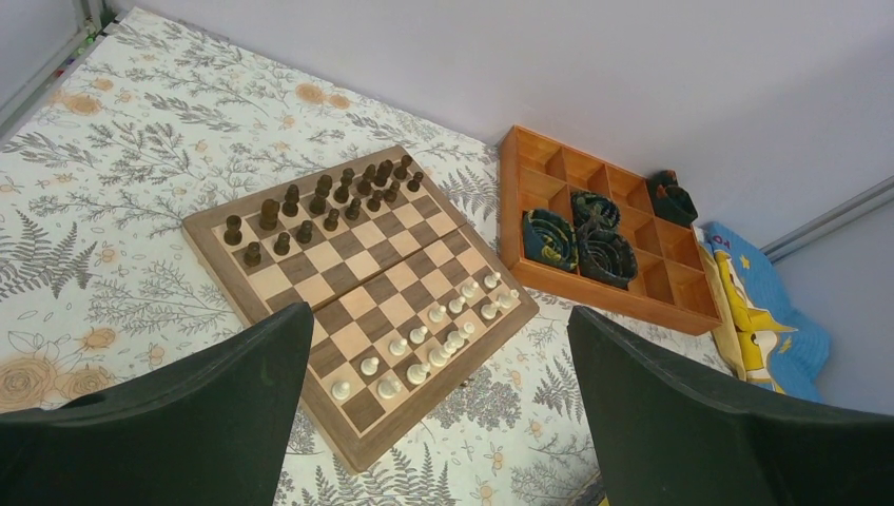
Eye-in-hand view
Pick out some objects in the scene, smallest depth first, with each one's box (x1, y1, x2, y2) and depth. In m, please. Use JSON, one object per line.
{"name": "white chess piece", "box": [331, 382, 351, 401], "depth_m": 0.408}
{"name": "dark brown chess piece", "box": [244, 241, 261, 267], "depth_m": 0.430}
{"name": "dark brown chess piece", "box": [224, 215, 242, 246], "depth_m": 0.438}
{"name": "white chess piece", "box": [407, 363, 431, 385], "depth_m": 0.444}
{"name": "dark brown chess piece", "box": [258, 199, 280, 231], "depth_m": 0.448}
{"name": "dark brown chess piece", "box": [273, 232, 290, 256], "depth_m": 0.452}
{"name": "dark brown chess piece", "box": [281, 184, 299, 217], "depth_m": 0.478}
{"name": "wooden chessboard", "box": [183, 147, 538, 472], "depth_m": 0.486}
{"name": "wooden compartment box", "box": [500, 125, 720, 335], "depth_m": 0.655}

